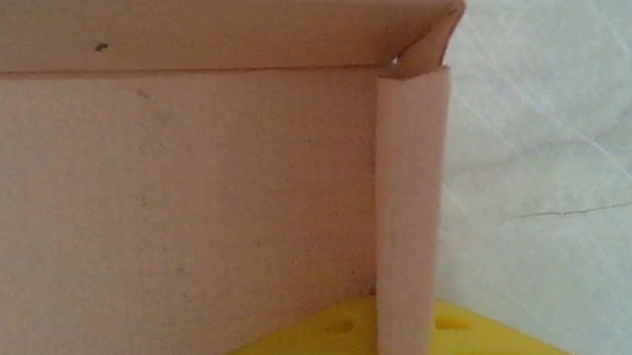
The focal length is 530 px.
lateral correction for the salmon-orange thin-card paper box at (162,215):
left: 39 mm
